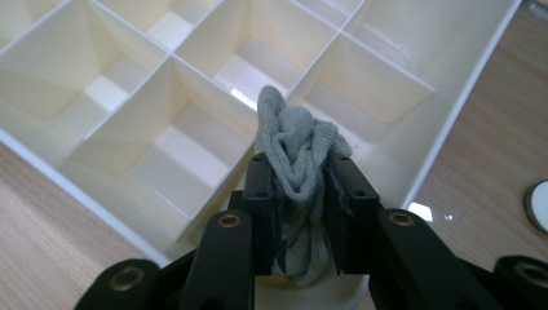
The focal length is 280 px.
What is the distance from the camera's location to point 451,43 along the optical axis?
0.556ft

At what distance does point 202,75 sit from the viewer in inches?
5.17

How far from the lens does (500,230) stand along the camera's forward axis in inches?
6.77

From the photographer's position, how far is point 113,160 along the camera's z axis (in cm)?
14.6

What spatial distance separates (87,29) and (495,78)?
0.880 ft

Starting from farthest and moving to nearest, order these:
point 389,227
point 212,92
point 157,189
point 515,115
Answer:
1. point 515,115
2. point 157,189
3. point 212,92
4. point 389,227

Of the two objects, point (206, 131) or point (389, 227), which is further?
point (206, 131)

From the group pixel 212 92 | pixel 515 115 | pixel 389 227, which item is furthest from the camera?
pixel 515 115

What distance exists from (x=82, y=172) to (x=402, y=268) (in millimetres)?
134

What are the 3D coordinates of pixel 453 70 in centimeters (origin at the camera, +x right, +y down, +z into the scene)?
(8.8, -4.2, 13.6)

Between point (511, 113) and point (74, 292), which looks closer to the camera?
point (74, 292)

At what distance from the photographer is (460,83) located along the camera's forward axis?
11.4 cm

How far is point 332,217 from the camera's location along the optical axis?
0.277ft

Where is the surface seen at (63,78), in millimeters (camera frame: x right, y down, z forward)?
(-119, -44, 158)

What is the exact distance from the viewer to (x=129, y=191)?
160 millimetres

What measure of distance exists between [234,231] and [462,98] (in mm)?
98

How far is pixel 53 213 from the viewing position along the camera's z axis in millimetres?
155

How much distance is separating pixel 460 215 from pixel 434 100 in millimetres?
85

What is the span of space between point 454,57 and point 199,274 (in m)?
0.165

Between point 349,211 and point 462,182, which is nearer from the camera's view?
point 349,211

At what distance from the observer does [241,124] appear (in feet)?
0.514

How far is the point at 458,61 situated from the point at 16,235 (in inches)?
9.74

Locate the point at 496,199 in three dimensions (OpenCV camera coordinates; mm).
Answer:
(143, 28, 177)
